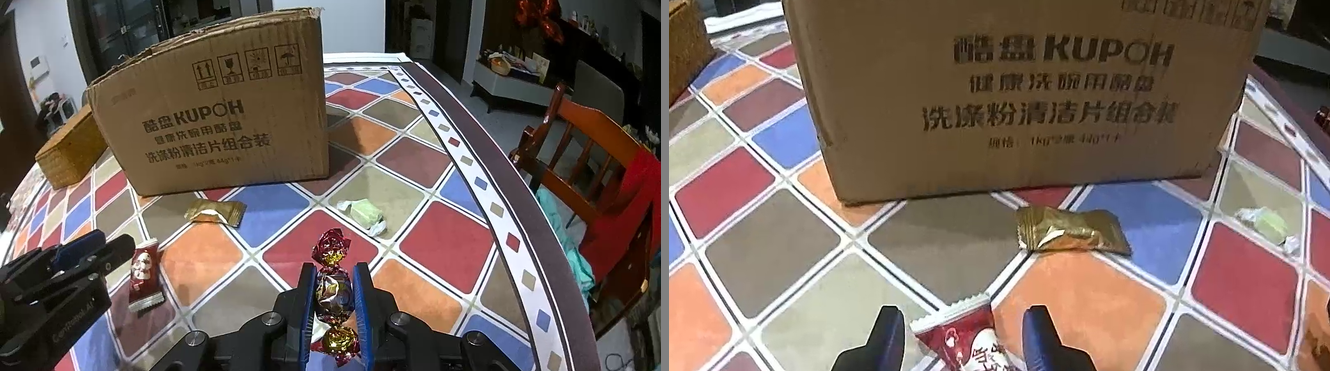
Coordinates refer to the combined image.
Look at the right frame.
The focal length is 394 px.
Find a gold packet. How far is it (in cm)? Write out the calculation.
Pixel: (1070, 231)
Edges: (1073, 250), (1074, 211)
Span in the image = sqrt((1074 - 1073)^2 + (250 - 211)^2) = 39 px
Actual span: about 2.0 cm
Depth = focal length * actual span / span in the image = 394 * 2.0 / 39 = 20.2 cm
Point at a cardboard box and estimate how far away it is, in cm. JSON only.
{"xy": [1019, 52], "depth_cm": 15.1}
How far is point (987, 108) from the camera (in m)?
0.172
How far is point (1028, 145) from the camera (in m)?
0.191
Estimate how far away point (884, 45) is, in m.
0.143
